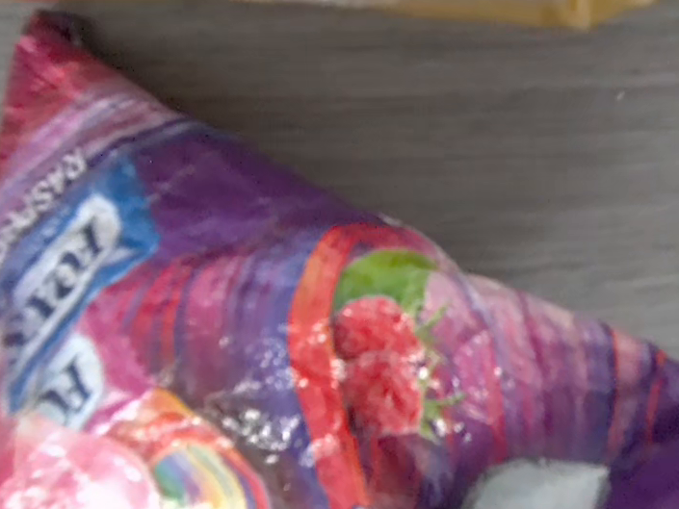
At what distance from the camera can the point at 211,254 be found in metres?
0.09

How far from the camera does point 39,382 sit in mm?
98

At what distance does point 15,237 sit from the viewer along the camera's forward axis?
0.11 metres

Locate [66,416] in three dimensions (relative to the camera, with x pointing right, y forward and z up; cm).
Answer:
(-3.1, 9.4, -1.8)

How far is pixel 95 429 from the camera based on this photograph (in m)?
0.09

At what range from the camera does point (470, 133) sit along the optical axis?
0.398 feet

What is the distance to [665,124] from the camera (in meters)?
0.12

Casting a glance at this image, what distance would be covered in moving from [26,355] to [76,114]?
37mm

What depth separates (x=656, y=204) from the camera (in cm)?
12.0

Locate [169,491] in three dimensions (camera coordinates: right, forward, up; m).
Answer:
(-0.018, 0.086, -0.025)

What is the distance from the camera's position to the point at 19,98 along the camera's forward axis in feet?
0.42

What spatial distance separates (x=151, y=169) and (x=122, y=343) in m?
0.03

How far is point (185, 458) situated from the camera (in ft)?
0.28

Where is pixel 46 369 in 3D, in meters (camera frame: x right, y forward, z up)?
(-0.035, 0.099, -0.013)
